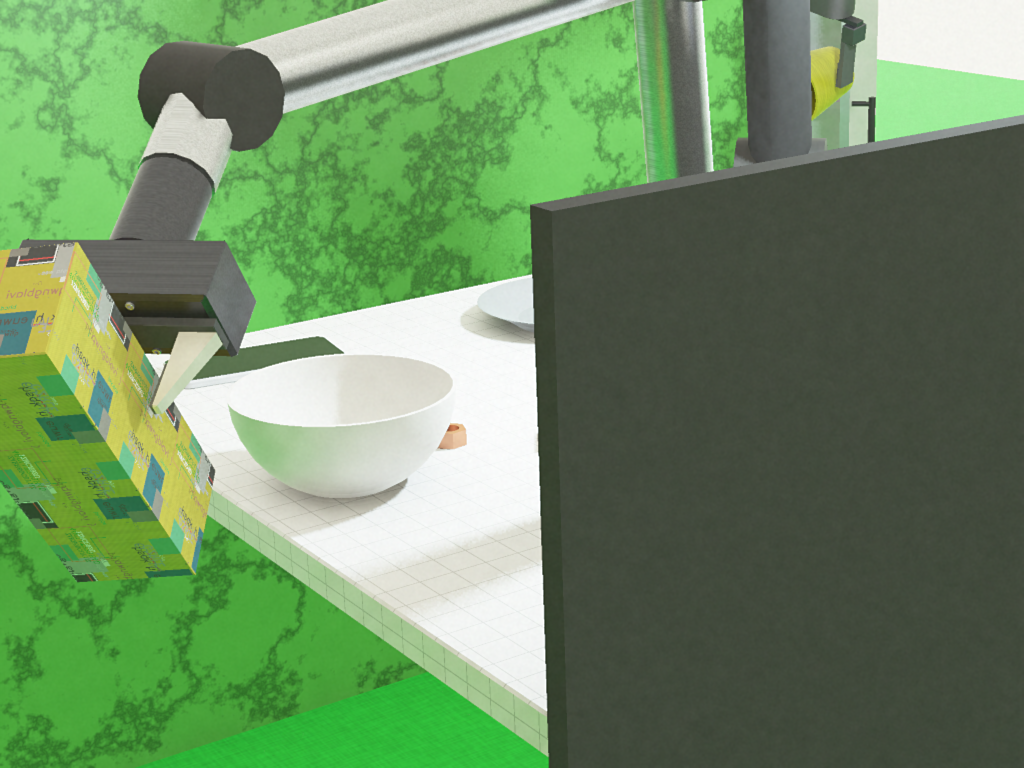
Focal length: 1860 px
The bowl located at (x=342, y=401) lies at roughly one hundred fifty centimetres from the camera.
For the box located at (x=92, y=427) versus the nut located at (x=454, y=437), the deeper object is the nut.
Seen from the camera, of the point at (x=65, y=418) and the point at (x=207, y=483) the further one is the point at (x=207, y=483).
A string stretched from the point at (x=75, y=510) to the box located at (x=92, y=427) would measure eight centimetres.
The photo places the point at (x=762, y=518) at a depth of one hundred eight centimetres.
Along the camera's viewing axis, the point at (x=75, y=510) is one hundred centimetres out.
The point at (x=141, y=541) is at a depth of one hundred two centimetres.
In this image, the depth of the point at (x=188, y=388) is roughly one hundred sixty-seven centimetres.
